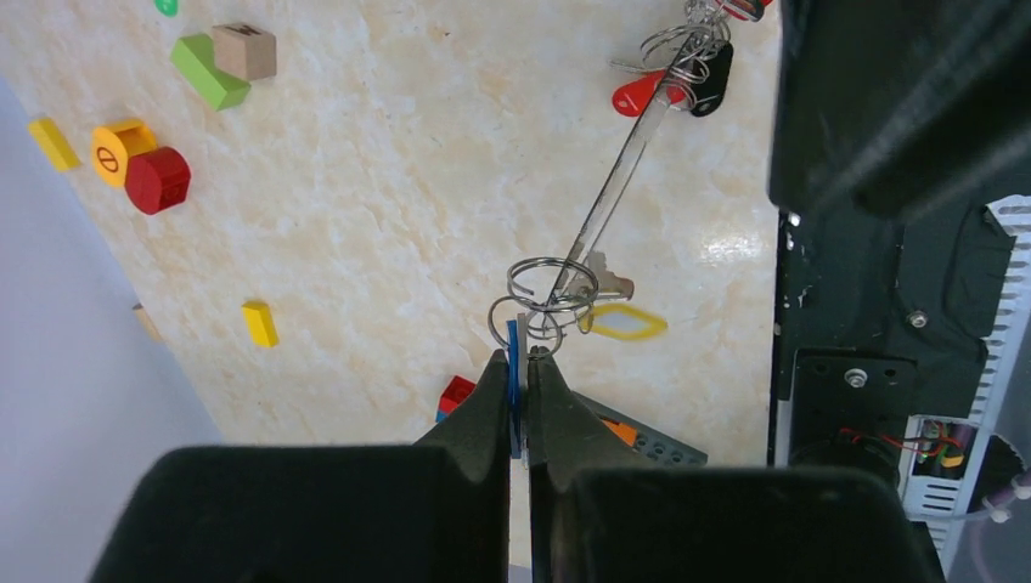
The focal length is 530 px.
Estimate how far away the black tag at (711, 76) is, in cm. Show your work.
Actual size ≈ 3.4 cm
Edge pixels: (702, 115), (717, 54)
Apparent size = √((717 − 702)² + (115 − 54)²) = 63 px
Depth = focal length × actual size ÷ apparent size = 530 × 3.4 ÷ 63 = 28.6 cm
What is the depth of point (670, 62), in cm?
30.3
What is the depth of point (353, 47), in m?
0.369
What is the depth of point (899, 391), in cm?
34.5
